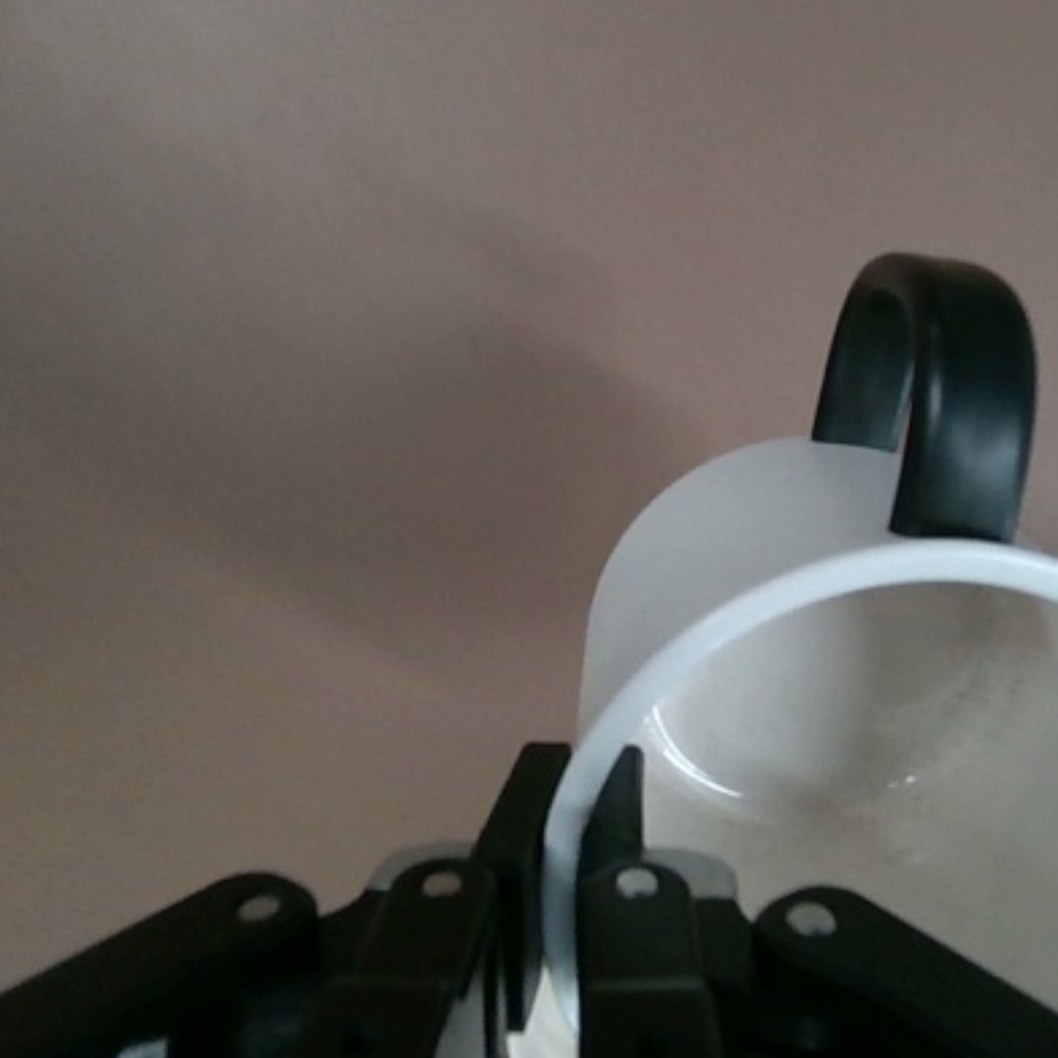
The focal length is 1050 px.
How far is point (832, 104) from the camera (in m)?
0.324
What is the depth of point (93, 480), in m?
0.332
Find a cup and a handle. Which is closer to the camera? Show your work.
Cup: pixel (891, 704), depth ≈ 20.1 cm
Handle: pixel (934, 339), depth ≈ 12.7 cm
Compare the depths: 12.7 < 20.1
Answer: handle
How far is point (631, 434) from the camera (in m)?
0.333
